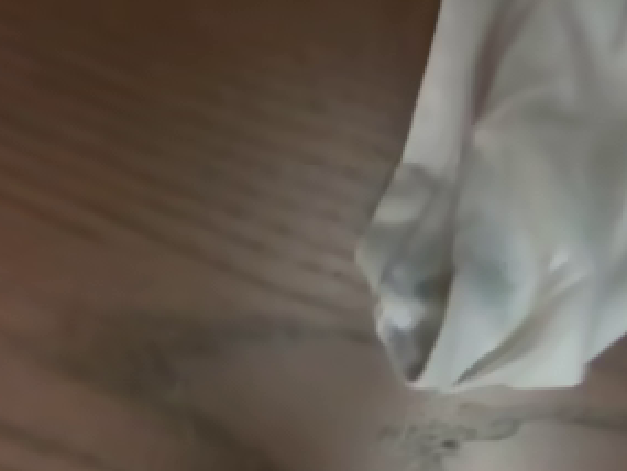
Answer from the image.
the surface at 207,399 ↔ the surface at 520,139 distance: 122 mm
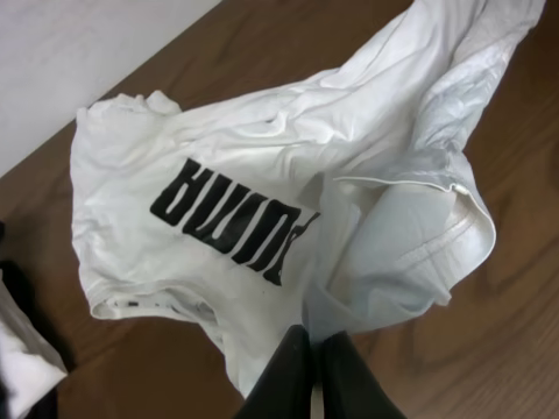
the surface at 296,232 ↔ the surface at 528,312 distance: 234 mm
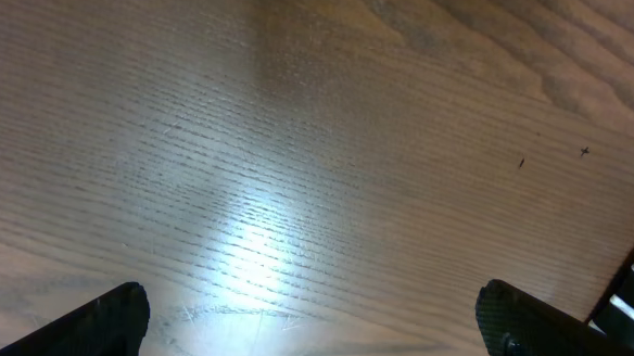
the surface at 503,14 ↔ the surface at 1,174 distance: 277 mm
